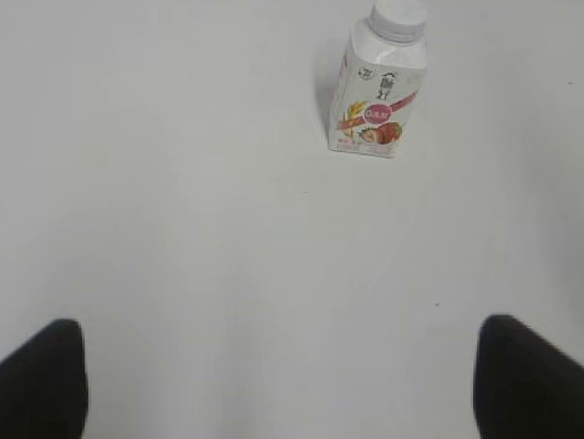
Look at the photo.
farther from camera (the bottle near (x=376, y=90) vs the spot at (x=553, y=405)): bottle near (x=376, y=90)
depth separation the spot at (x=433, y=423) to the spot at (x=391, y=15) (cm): 5.6
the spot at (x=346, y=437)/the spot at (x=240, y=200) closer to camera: spot at (x=346, y=437)
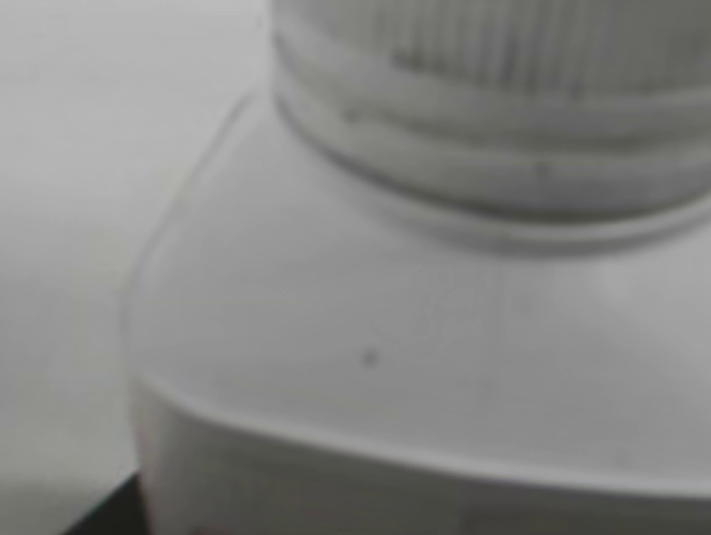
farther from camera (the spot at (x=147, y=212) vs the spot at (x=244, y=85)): spot at (x=244, y=85)
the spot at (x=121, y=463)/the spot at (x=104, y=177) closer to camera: spot at (x=121, y=463)
